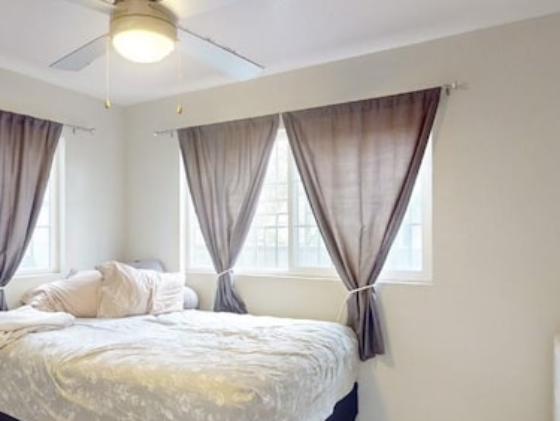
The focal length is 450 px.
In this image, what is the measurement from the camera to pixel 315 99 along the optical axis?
3.32 m

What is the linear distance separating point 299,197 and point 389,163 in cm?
72

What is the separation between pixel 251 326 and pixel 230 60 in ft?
5.19

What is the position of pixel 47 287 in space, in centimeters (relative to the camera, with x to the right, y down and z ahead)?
(-168, 56, 299)

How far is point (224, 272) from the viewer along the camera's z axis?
3466 mm

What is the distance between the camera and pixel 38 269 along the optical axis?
11.0 feet

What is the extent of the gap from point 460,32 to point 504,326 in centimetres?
175

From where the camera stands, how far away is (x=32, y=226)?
10.2 feet

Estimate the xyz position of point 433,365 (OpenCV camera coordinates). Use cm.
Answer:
(93, 97, 290)

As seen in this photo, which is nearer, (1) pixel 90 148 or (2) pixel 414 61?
(2) pixel 414 61

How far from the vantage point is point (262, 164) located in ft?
11.1

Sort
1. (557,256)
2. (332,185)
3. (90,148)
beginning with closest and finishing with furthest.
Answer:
1. (557,256)
2. (332,185)
3. (90,148)

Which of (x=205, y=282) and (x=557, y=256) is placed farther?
(x=205, y=282)

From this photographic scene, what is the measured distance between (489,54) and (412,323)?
65.6 inches

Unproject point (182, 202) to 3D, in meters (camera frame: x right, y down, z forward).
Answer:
(-0.87, -0.07, 3.85)

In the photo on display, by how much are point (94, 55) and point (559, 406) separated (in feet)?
9.23

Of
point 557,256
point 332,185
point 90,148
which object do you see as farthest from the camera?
point 90,148

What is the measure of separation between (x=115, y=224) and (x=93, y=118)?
0.97 meters

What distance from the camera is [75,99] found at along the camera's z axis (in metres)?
3.64

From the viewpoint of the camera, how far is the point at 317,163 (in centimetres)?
321

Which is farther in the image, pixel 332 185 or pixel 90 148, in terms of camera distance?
pixel 90 148

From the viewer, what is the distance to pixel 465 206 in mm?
2900

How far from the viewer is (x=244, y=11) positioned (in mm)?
2481
